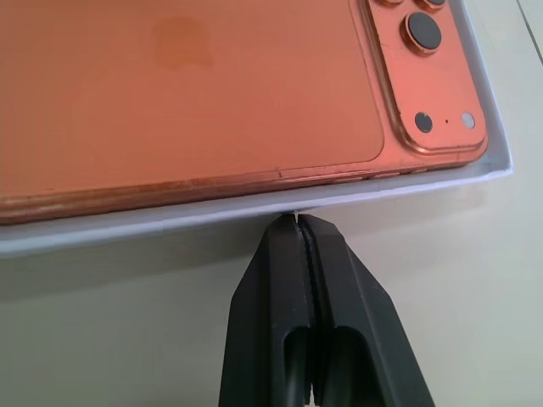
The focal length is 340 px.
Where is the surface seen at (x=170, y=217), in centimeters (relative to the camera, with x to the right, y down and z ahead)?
(-2.2, 0.3, 7.6)

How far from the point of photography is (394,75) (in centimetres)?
10.4

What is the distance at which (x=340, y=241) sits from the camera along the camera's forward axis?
0.075 m

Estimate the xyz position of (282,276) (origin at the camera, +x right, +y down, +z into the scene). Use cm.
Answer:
(0.3, 1.4, 6.5)

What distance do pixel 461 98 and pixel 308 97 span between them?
0.059m

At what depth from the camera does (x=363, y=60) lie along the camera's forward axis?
0.339 feet

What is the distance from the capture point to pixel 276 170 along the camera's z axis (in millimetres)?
83

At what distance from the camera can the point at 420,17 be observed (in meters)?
0.111

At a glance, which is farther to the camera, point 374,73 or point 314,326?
point 374,73

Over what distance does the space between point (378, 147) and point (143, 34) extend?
6.9 cm

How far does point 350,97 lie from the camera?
0.324 feet

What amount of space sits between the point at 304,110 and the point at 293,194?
2.3cm

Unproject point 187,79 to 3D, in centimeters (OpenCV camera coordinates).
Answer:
(-1.9, -3.0, 8.1)

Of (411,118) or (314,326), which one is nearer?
(314,326)

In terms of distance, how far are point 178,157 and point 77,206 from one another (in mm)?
23

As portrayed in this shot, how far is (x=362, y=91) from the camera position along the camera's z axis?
101mm

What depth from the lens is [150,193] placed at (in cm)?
7.2

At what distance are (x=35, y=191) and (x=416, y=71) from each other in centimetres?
11.2

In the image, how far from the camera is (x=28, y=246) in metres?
0.067

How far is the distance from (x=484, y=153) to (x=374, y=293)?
0.297 feet

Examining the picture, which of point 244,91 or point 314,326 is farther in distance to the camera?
point 244,91
